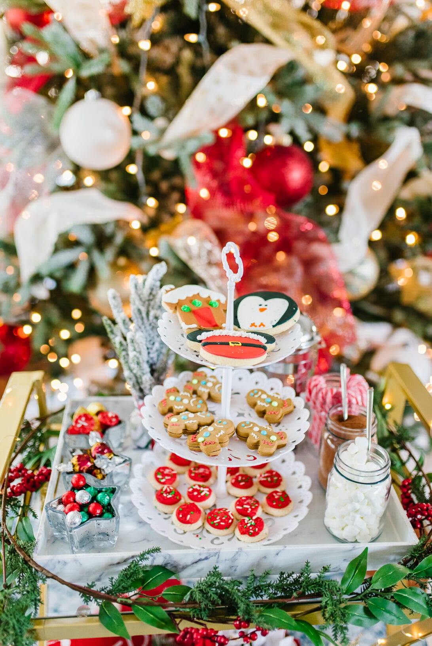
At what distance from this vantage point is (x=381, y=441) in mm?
1184

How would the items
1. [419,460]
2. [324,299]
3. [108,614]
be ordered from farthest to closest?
[324,299] > [419,460] > [108,614]

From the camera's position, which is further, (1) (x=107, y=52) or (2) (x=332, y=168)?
(2) (x=332, y=168)

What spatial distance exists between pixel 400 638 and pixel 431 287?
1.40m

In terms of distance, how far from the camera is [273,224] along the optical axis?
1745 mm

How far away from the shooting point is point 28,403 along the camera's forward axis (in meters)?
1.16

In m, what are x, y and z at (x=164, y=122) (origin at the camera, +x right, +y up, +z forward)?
(-0.16, 0.64, 1.69)

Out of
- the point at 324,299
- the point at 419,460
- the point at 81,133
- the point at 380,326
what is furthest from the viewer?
the point at 380,326

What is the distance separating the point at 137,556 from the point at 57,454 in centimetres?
29

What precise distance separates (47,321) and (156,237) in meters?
0.52

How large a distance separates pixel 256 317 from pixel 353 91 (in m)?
1.18

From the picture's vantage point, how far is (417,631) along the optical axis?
2.96ft

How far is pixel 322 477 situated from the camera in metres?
1.08

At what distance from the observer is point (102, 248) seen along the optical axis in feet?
6.27

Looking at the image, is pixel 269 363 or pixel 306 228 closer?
pixel 269 363

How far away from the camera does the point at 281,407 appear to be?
1004 millimetres

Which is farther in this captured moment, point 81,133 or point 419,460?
point 81,133

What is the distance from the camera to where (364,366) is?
2195mm

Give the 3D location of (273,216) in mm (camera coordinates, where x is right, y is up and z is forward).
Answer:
(187, 348, 1742)

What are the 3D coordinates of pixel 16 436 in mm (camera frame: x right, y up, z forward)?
(-396, -224, 1056)

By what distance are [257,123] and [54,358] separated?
1144 millimetres

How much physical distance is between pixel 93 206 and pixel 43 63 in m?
0.46

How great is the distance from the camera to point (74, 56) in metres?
1.58
